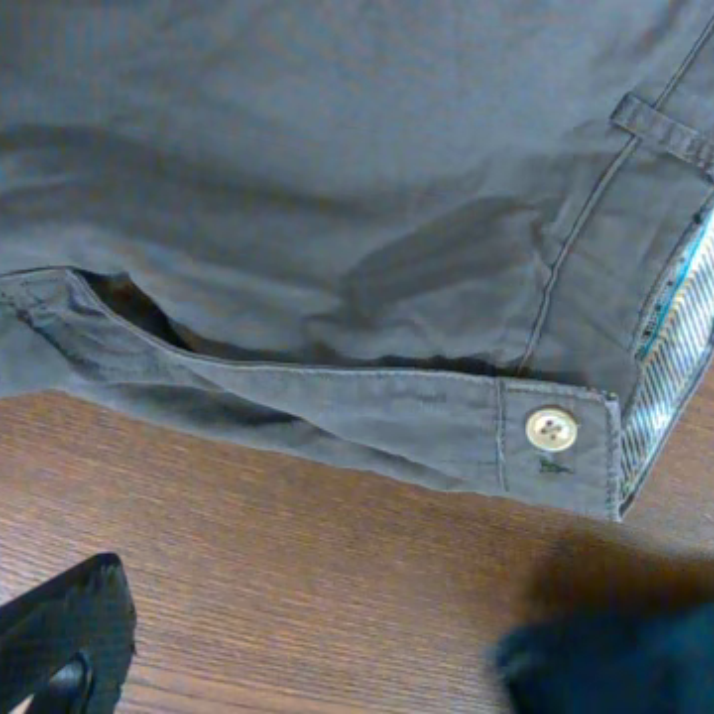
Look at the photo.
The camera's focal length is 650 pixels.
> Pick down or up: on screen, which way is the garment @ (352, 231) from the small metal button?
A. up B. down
A
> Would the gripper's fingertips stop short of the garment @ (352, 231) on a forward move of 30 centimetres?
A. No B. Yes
A
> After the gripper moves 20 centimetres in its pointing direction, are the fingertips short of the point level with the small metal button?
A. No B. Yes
A
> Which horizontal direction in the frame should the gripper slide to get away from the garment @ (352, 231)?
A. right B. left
A
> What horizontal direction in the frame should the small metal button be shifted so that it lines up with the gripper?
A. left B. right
A
